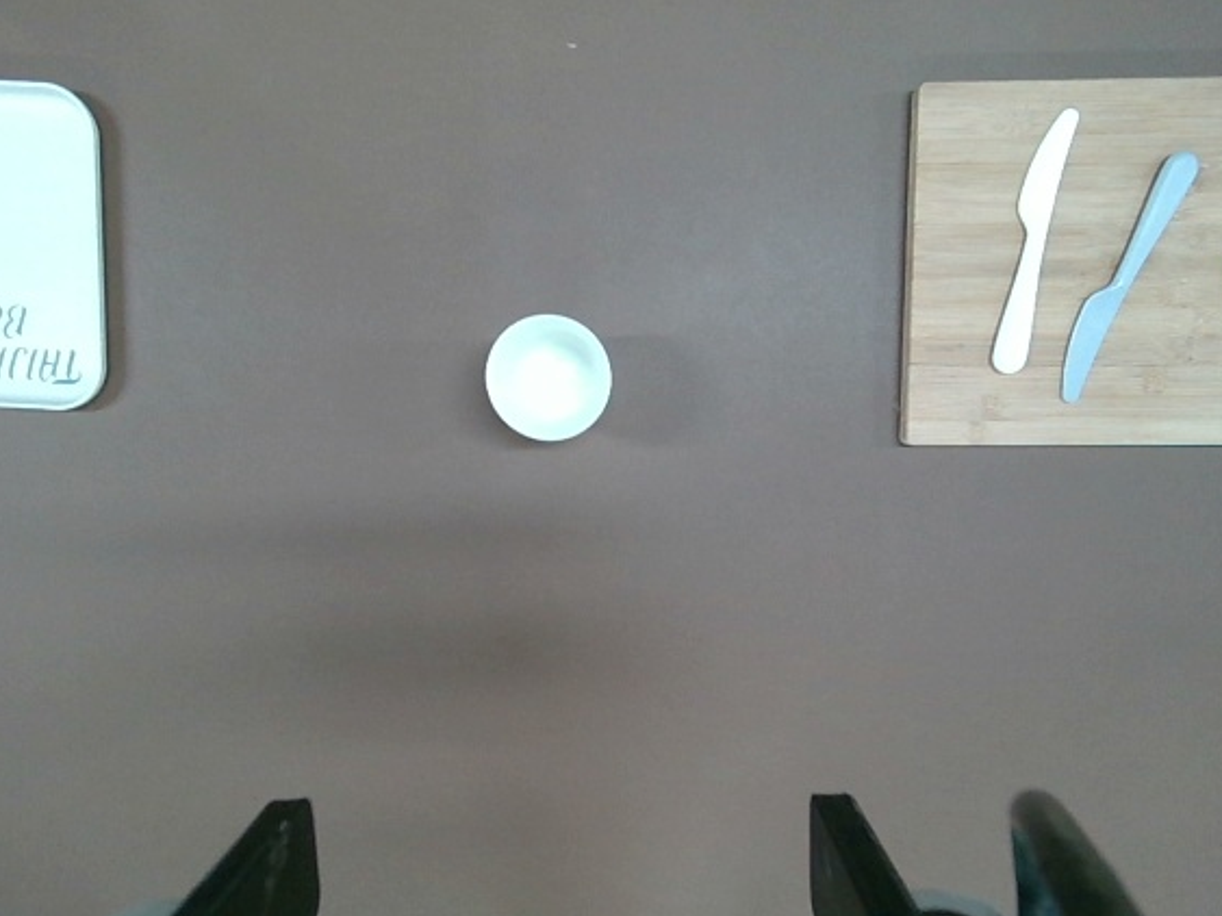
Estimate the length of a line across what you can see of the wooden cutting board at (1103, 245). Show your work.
True size ≈ 23.8 cm
Endpoints: (1103, 81), (1103, 443)
Size in the image = 443 − 81 = 362 px
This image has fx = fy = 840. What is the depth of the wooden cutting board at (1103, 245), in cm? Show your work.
Depth = focal length × true size / size in the image = 840 × 23.8 / 362 = 55.2 cm
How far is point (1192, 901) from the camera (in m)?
0.630
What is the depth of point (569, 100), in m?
0.566
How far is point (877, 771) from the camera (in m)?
0.623
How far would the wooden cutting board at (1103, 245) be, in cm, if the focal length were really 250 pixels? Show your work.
Depth = focal length × true size / size in the image = 250 × 23.8 / 362 = 16.4 cm
